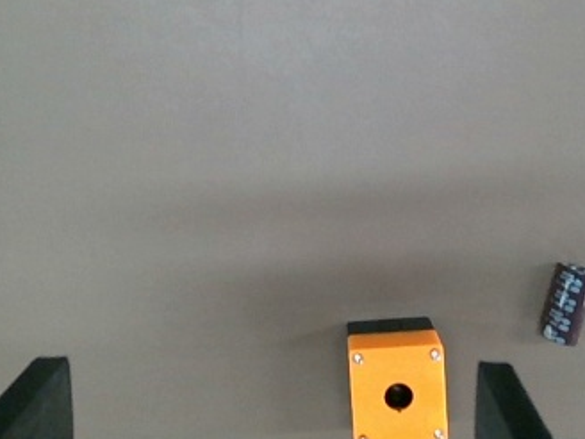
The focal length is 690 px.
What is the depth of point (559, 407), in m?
0.589
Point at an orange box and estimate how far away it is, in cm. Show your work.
Pixel: (398, 382)
Endpoints: (349, 384), (445, 380)
Span in the image = √((445 − 349)² + (384 − 380)²) = 96 px
Actual span ≈ 7.4 cm
Depth = focal length × actual span / span in the image = 690 × 7.4 / 96 = 53.2 cm
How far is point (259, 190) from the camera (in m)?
0.574
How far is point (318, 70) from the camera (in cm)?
56.7
